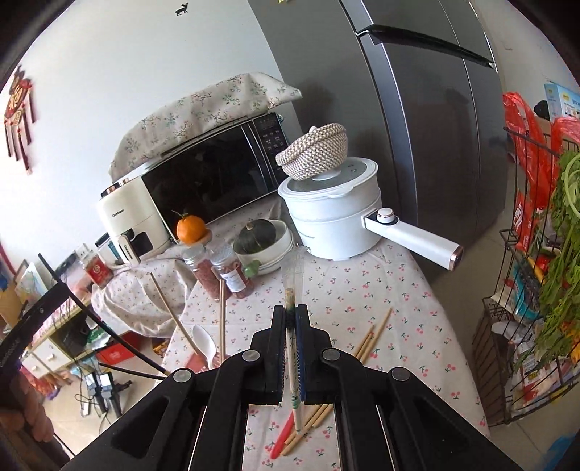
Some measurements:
<question>is the camera less than 5.6 in away from the point at (449, 367)
(a) No (b) Yes</question>
<answer>a</answer>
<question>is the camera less than 20 in away from the pink basket at (203, 360)
(a) Yes (b) No</question>
<answer>a</answer>
<question>is the camera less than 5.3 in away from the red utensil at (282, 434)
(a) No (b) Yes</question>
<answer>a</answer>
<question>is the camera less than 7 in away from the cherry-print tablecloth at (362, 290)
(a) No (b) Yes</question>
<answer>a</answer>
<question>is the camera less than 8 in away from the white spoon at (204, 342)
(a) Yes (b) No</question>
<answer>b</answer>
<question>is the camera less than 20 in away from the point at (112, 267)
(a) No (b) Yes</question>
<answer>a</answer>
